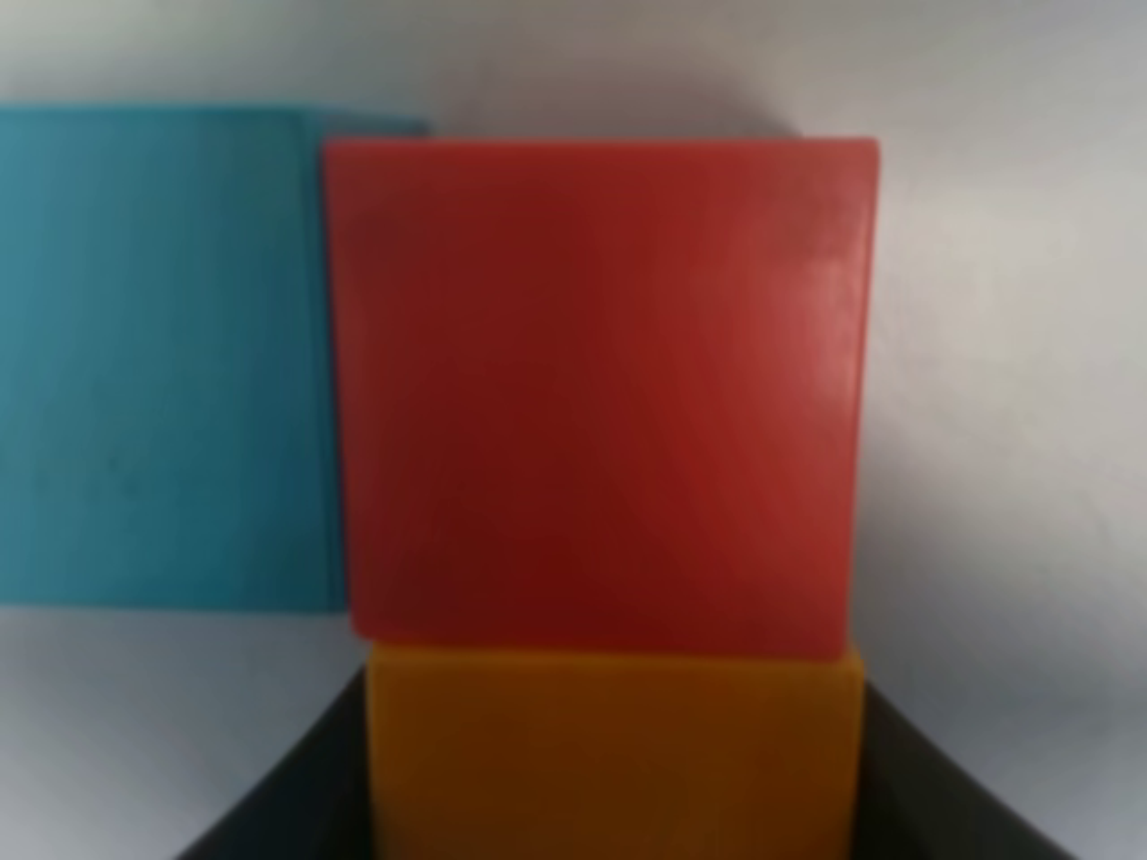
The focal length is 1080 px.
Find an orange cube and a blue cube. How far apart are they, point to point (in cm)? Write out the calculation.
Orange cube: at (610, 755), depth ≈ 9.2 cm
Blue cube: at (163, 359), depth ≈ 9.5 cm
Difference in the image plane ≈ 5.1 cm
Depth difference = 9.5 − 9.2 = 0.3 cm
Straight-line distance = √(difference in the image plane² + depth difference²) = √(5.1² + 0.3²) = 5.1 cm
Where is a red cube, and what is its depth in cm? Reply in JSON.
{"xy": [601, 384], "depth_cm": 8.7}
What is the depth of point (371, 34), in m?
0.121
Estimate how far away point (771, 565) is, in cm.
9.0
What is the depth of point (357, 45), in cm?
12.2
